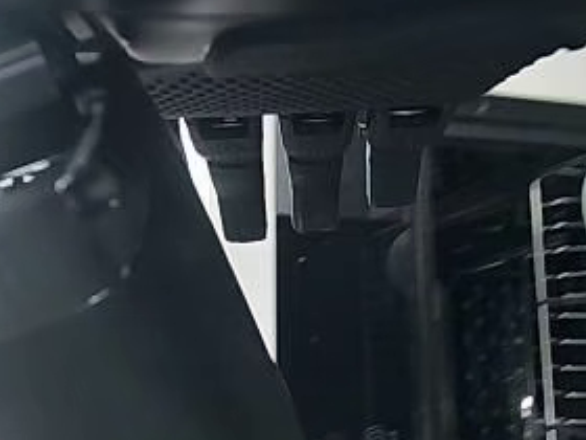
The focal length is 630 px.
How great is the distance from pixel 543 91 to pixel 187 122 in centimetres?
36.4

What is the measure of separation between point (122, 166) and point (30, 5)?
0.015m

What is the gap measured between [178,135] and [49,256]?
92 millimetres

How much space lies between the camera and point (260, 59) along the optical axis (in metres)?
0.067

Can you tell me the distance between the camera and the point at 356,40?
60 millimetres

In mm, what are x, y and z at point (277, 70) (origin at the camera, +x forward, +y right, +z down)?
(73, -2, -17)

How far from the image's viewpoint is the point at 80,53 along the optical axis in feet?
0.184

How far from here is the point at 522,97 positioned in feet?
1.417

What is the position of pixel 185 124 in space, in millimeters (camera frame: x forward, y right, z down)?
(138, -24, -21)

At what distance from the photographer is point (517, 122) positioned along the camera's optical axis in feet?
1.407

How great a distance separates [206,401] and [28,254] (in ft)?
0.069

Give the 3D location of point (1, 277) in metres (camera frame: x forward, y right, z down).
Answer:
(0.049, -0.024, 0.005)

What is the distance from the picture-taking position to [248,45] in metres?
0.062

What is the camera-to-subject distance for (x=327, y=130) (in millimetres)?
130

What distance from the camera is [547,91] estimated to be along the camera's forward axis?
0.439 meters

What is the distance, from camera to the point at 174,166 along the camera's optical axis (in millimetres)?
62

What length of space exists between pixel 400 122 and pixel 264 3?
74 millimetres
